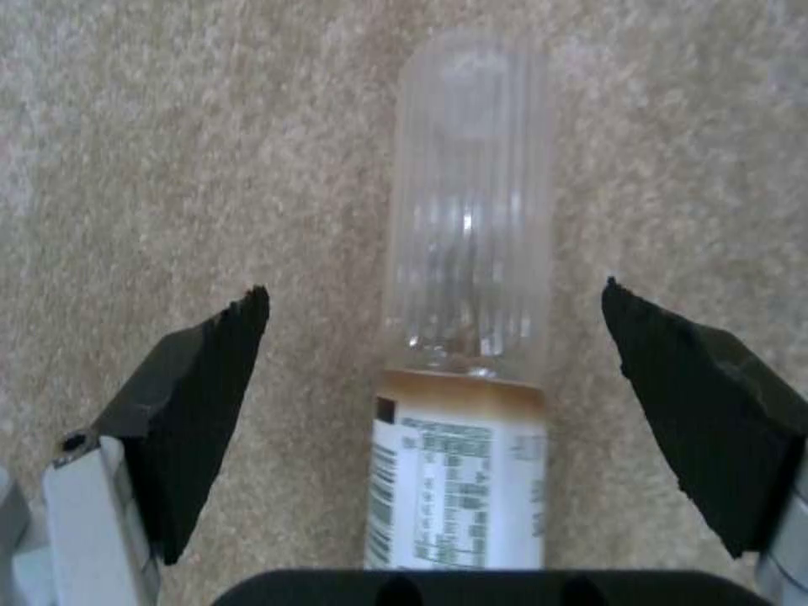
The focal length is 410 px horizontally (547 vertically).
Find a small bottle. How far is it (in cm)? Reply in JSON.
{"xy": [455, 502], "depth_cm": 10.4}
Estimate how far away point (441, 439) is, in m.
0.106
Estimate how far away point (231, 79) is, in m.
0.191
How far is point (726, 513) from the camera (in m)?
0.081
